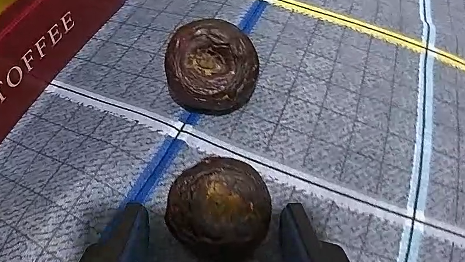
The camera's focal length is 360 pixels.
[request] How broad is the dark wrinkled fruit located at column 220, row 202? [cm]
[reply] 3.4 cm
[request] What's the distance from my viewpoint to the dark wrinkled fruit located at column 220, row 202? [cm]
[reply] 11.0 cm
